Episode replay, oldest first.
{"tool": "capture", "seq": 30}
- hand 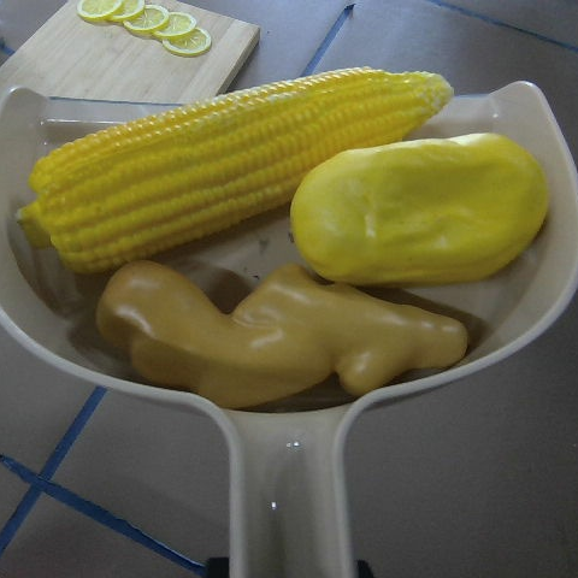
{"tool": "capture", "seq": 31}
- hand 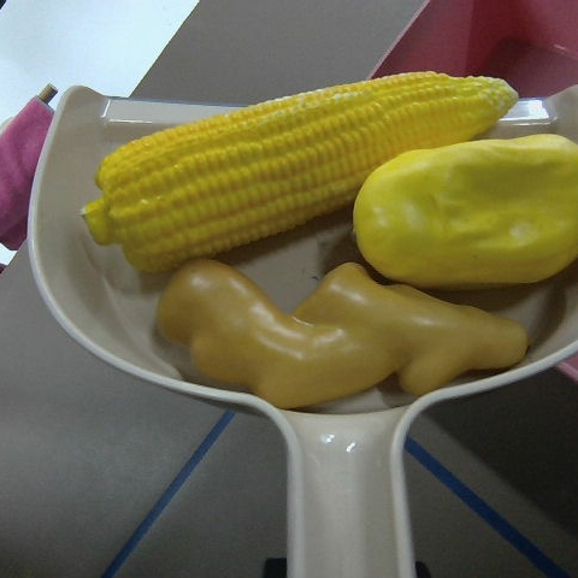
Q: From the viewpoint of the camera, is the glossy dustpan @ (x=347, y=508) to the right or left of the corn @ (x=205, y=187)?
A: right
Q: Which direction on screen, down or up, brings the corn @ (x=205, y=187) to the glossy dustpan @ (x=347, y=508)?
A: down
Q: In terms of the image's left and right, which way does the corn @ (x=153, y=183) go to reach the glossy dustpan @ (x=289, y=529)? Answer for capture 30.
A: right
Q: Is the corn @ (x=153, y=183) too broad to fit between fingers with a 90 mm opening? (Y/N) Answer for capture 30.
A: N.
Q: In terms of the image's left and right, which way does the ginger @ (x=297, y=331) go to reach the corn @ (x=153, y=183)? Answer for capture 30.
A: left
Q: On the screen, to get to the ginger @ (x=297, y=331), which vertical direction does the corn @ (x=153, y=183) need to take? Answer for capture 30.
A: down
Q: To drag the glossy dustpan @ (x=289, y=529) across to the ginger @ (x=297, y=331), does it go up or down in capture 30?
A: up
